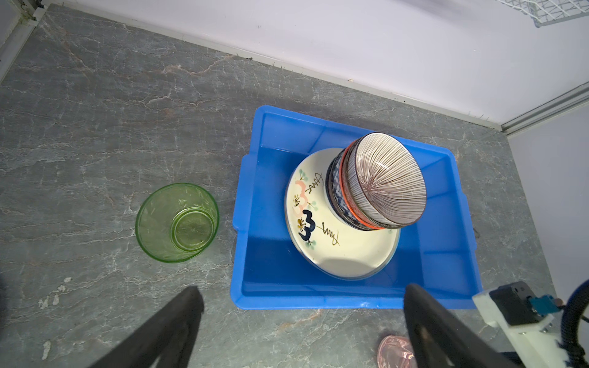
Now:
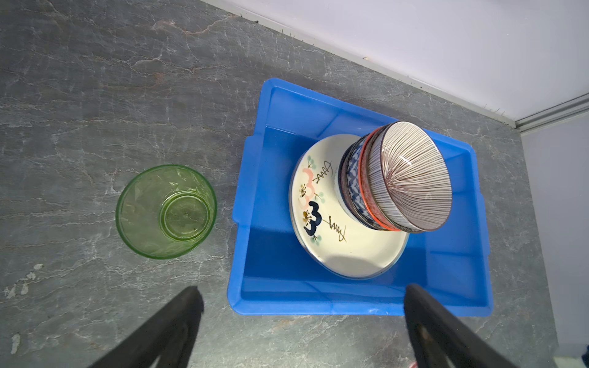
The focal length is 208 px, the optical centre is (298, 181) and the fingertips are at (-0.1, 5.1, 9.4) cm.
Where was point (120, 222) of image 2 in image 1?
[138, 232]
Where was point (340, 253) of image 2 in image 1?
[334, 256]
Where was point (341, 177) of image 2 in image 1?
[328, 185]
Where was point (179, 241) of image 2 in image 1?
[187, 252]
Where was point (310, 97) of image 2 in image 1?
[297, 118]
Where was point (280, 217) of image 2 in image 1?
[277, 227]
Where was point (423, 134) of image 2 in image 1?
[396, 142]
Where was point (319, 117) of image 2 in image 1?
[308, 135]
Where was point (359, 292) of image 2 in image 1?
[353, 290]
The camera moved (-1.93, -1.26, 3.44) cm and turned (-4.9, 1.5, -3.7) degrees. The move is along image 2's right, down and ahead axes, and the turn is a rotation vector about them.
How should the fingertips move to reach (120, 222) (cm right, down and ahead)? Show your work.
Match in image 1: (138, 232)
Lens distortion: small
Corrected for the turn = (138, 232) rotated by (4.9, -1.5, 3.7) degrees = (129, 204)
Disparity in y = 204 - 222 = -18 px
Pixels from centre = 204 - 181 = 23 px
Depth = (focal length * move down - pixels from centre * move ahead) / disparity = (208 * (-1.26) - 23 * 3.44) / (-18) = (-262.08 - 79.12) / (-18) = -341.2 / (-18) = 19.0 cm
Right of the camera ≈ -16.4 cm
Down from the camera ≈ 3.5 cm
Offset = (right, down, depth) - fingertips = (-16.4, 3.5, 19.0) - (-0.1, 5.1, 9.4) = (-16.3, -1.6, 9.6) cm
Between the fingers? no
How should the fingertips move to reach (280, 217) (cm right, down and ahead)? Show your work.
Match in image 1: (277, 227)
Lens distortion: small
Corrected for the turn = (277, 227) rotated by (4.9, -1.5, 3.7) degrees = (270, 207)
Disparity in x = 270 - 280 = -10 px
Pixels from centre = 270 - 298 = -28 px
Depth = (focal length * move right - pixels from centre * move ahead) / disparity = (208 * (-1.93) - (-28) * 3.44) / (-10) = (-401.44 - (-96.32)) / (-10) = -305.12 / (-10) = 30.5 cm
Right of the camera ≈ -2.6 cm
Down from the camera ≈ 5.1 cm
Offset = (right, down, depth) - fingertips = (-2.6, 5.1, 30.5) - (-0.1, 5.1, 9.4) = (-2.5, 0.0, 21.1) cm
Between the fingers? no
